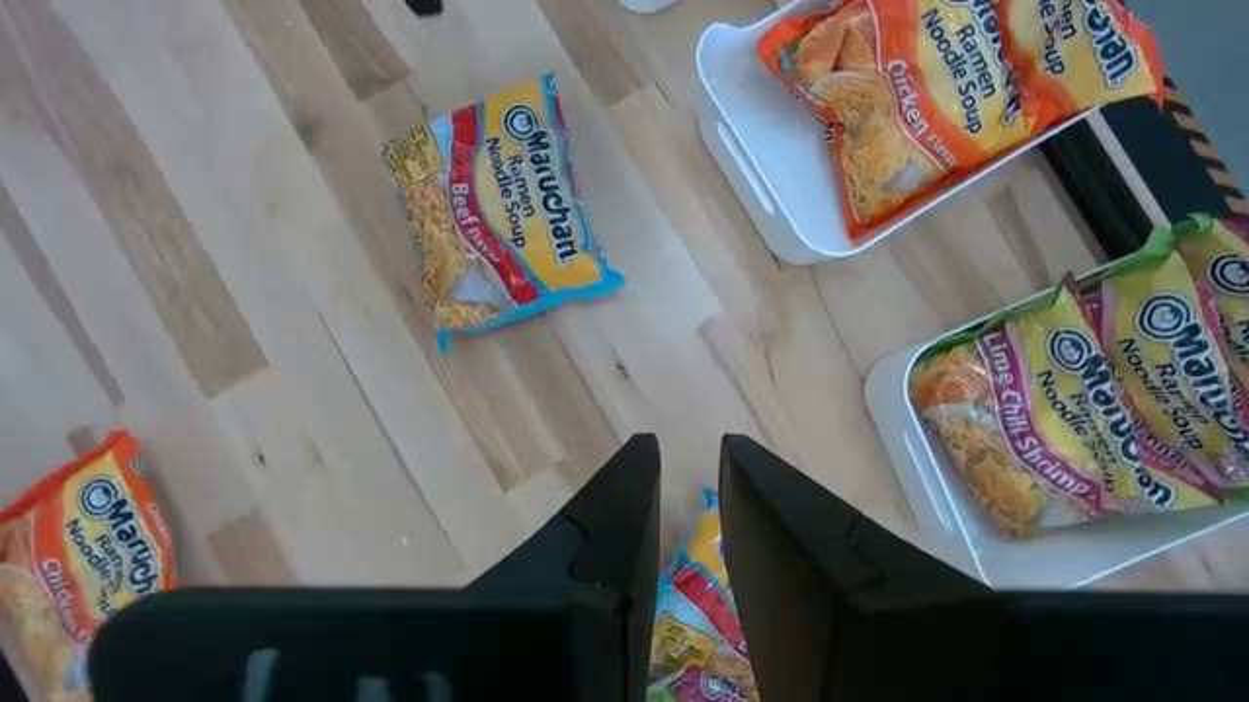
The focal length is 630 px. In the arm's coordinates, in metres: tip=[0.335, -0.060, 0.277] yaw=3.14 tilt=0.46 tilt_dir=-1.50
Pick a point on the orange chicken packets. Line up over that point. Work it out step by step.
Orange chicken packets: at (898, 98)
Spot straight below the gripper: (668, 432)
Offset right in the image ≈ 0.123 m
Offset up in the image ≈ 0.178 m
Image right, in the arm's axes = (cos(yaw), sin(yaw)) = (cos(3.14), sin(3.14)) = (-1.000, 0.002)
Image up, in the arm's axes = (-sin(yaw), cos(yaw)) = (-0.002, -1.000)
Move = offset right × image right + offset up × image up = 0.123 × (-1.000, 0.002) + 0.178 × (-0.002, -1.000) = (-0.123, -0.178) m
Goal = tip + move = (0.335, -0.060) + (-0.123, -0.178) = (0.212, -0.238) m
Length of the move = √((-0.123)² + (-0.178)²) = 0.216 m
Lined up to begin with (within 0.02 m)? 0.216 ≥ 0.02, so no
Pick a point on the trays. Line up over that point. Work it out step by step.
Trays: at (752, 164)
Spot straight below the gripper: (668, 432)
Offset right in the image ≈ 0.043 m
Offset up in the image ≈ 0.139 m
Image right, in the arm's axes = (cos(yaw), sin(yaw)) = (cos(3.14), sin(3.14)) = (-1.000, 0.002)
Image up, in the arm's axes = (-sin(yaw), cos(yaw)) = (-0.002, -1.000)
Move = offset right × image right + offset up × image up = 0.043 × (-1.000, 0.002) + 0.139 × (-0.002, -1.000) = (-0.043, -0.139) m
Goal = tip + move = (0.335, -0.060) + (-0.043, -0.139) = (0.292, -0.199) m
Length of the move = √((-0.043)² + (-0.139)²) = 0.145 m
Lined up to begin with (within 0.02 m)? 0.145 ≥ 0.02, so no
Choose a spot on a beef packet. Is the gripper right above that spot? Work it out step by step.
Beef packet: at (504, 203)
Spot straight below the gripper: (668, 432)
Offset right in the image ≈ -0.093 m
Offset up in the image ≈ 0.130 m
Image right, in the arm's axes = (cos(yaw), sin(yaw)) = (cos(3.14), sin(3.14)) = (-1.000, 0.002)
Image up, in the arm's axes = (-sin(yaw), cos(yaw)) = (-0.002, -1.000)
Move = offset right × image right + offset up × image up = -0.093 × (-1.000, 0.002) + 0.130 × (-0.002, -1.000) = (0.093, -0.130) m
Goal = tip + move = (0.335, -0.060) + (0.093, -0.130) = (0.428, -0.190) m
Length of the move = √(0.093² + (-0.130)²) = 0.160 m
Lined up (within 0.02 m)? 0.160 ≥ 0.02, so no
